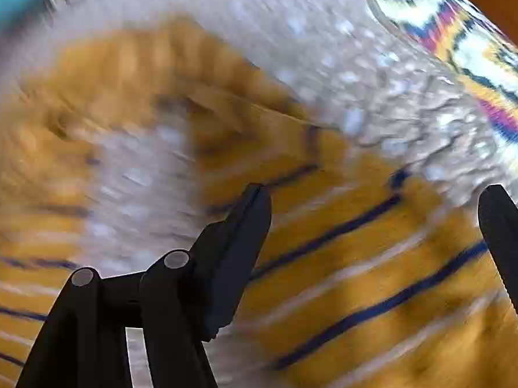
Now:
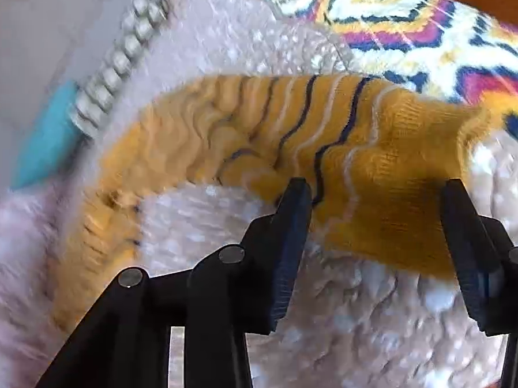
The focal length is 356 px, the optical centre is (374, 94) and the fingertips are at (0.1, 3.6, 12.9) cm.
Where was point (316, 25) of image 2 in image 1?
[440, 64]
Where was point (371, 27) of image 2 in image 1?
[515, 111]
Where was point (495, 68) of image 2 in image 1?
out of view
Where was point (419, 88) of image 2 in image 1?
out of view
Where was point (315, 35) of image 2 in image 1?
[444, 81]
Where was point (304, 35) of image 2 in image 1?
[426, 71]
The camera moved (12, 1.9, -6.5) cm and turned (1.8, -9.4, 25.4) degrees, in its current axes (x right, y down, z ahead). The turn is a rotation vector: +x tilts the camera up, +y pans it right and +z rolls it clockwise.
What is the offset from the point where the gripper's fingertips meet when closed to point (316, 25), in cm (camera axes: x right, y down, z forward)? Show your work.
In image 1: (440, 64)
Lens distortion: small
Without the rotation = (440, 64) rotated by (-1.8, 9.4, -25.4) degrees = (483, 34)
Shift in x = 483 - 316 = 167 px
Pixels from centre = 483 - 374 = 109 px
Depth = (focal length * move right - pixels from centre * move ahead) / shift = (356 * 12 - 109 * (-6.5)) / 167 = (4272 - (-708.5)) / 167 = 4980.5 / 167 = 29.8 cm
Right of the camera = (x - centre x) * depth / focal length = (316 - 374) * 29.8 / 356 = -4.9 cm
Down from the camera = (y - centre y) * depth / focal length = (25 - 94) * 29.8 / 356 = -5.8 cm
From the fingertips = (right, down, depth) - fingertips = (-4.9, -5.8, 29.8) - (0.1, 3.6, 12.9) = (-5.0, -9.4, 16.9) cm
Between the fingers? no
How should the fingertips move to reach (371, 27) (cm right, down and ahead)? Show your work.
In image 1: (515, 111)
Lens distortion: small
Without the rotation = (515, 111) rotated by (-1.8, 9.4, -25.4) degrees = (581, 43)
Shift in x = 581 - 371 = 210 px
Pixels from centre = 581 - 374 = 207 px
Depth = (focal length * move right - pixels from centre * move ahead) / shift = (356 * 12 - 207 * (-6.5)) / 210 = (4272 - (-1345.5)) / 210 = 5617.5 / 210 = 26.8 cm
Right of the camera = (x - centre x) * depth / focal length = (371 - 374) * 26.8 / 356 = -0.2 cm
Down from the camera = (y - centre y) * depth / focal length = (27 - 94) * 26.8 / 356 = -5.0 cm
From the fingertips = (right, down, depth) - fingertips = (-0.2, -5.0, 26.8) - (0.1, 3.6, 12.9) = (-0.3, -8.6, 13.9) cm
Between the fingers? no
